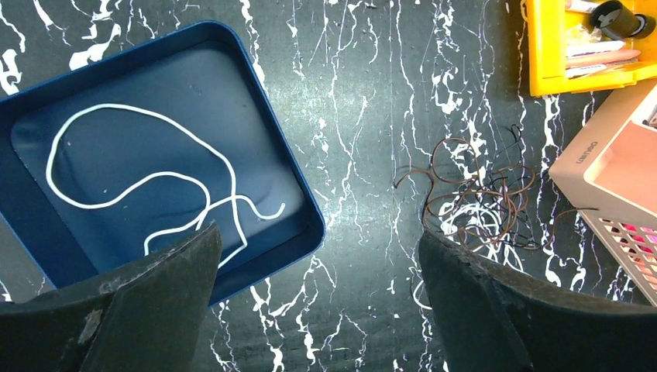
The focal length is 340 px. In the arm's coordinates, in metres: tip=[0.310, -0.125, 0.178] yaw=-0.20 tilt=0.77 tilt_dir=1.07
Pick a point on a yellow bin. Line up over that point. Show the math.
Yellow bin: pixel (551, 19)
Spot straight below the gripper: (271, 183)
Offset right in the picture ≈ 0.256 m
Offset up in the picture ≈ 0.150 m
Picture right, in the arm's axes = (cos(yaw), sin(yaw)) = (cos(-0.20), sin(-0.20)) = (0.980, -0.199)
Picture up, in the arm's axes = (-sin(yaw), cos(yaw)) = (0.199, 0.980)
Move = offset right × picture right + offset up × picture up = 0.256 × (0.980, -0.199) + 0.150 × (0.199, 0.980) = (0.281, 0.096) m
Goal = tip + move = (0.310, -0.125) + (0.281, 0.096) = (0.591, -0.029) m
Length of the move = √(0.281² + 0.096²) = 0.297 m
Lined up before the move (within 0.02 m)? 0.297 ≥ 0.02, so no
